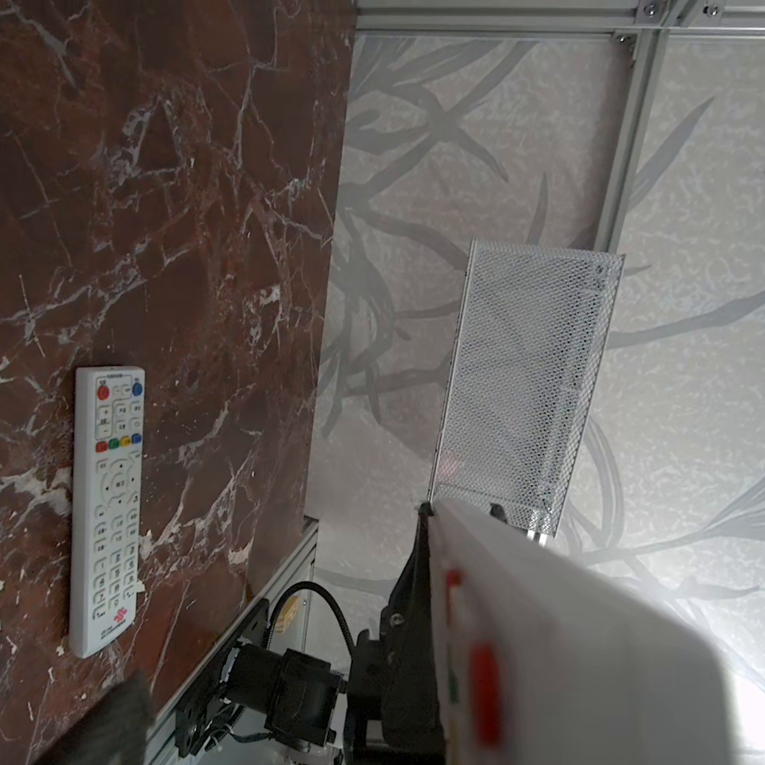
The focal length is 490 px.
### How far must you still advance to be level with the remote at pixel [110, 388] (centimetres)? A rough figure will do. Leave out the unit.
23

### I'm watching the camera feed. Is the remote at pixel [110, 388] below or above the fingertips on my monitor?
above

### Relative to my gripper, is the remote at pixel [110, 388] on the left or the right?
left

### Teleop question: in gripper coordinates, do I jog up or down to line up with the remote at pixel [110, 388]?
down

